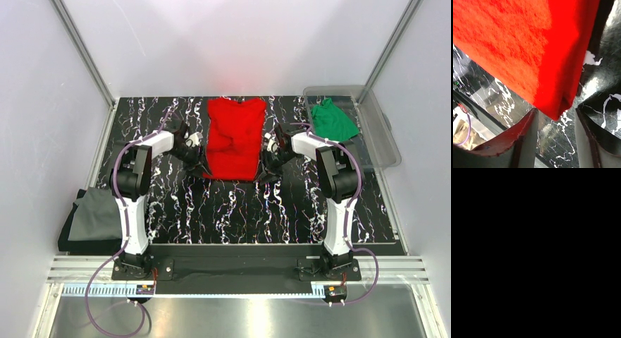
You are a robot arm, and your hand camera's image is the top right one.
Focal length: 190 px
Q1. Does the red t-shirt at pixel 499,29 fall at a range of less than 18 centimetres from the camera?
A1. Yes

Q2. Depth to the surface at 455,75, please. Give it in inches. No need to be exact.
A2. Depth: 16 inches.

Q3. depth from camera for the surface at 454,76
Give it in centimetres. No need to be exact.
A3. Around 41 centimetres.

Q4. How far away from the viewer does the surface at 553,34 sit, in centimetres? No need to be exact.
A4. I'd say 9 centimetres.

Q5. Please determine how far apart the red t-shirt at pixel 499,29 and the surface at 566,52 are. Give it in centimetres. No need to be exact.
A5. Close to 5 centimetres.

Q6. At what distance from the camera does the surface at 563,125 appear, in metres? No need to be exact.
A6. That's 0.19 metres.

